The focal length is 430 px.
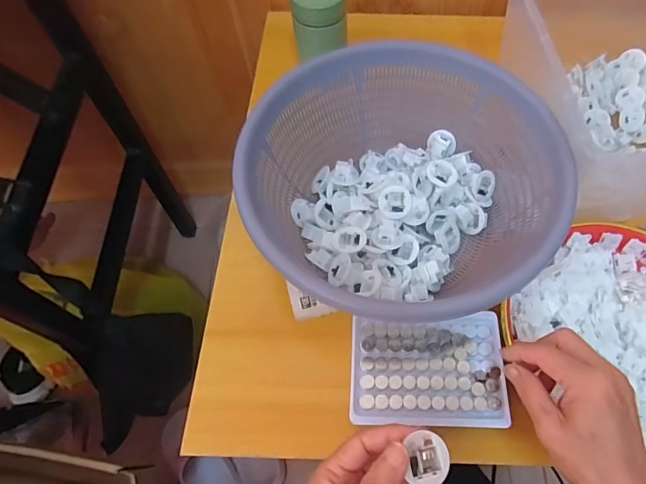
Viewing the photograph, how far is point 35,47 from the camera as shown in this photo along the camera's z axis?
0.574 m

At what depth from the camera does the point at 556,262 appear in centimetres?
41.8

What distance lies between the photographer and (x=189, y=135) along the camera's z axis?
3.041ft

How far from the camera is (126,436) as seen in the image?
2.273 ft

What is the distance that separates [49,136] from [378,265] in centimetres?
44.8

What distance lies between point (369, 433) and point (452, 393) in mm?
98

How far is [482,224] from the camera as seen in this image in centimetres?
43.8

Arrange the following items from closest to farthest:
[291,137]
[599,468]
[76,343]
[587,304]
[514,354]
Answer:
[599,468]
[514,354]
[587,304]
[291,137]
[76,343]

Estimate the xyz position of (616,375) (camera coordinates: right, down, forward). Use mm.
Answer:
(193, 88, 268)

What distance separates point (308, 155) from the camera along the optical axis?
480mm

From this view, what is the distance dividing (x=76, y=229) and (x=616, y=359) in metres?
1.103

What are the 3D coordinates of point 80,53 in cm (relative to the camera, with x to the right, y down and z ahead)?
(-33.3, -26.1, 63.0)

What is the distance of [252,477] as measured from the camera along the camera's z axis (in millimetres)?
799

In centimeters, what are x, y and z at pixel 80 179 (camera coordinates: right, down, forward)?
(-56.8, -14.8, 107.7)

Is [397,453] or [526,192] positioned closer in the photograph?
[397,453]

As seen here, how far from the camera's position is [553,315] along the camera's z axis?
15.43 inches

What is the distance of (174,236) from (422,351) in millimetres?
848

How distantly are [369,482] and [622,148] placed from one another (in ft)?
1.533

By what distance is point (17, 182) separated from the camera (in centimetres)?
52.3

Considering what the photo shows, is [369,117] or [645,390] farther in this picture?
[369,117]

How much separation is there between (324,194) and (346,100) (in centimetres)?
10.9

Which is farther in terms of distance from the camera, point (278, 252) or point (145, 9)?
point (145, 9)

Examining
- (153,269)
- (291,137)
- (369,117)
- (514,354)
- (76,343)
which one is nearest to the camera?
(514,354)
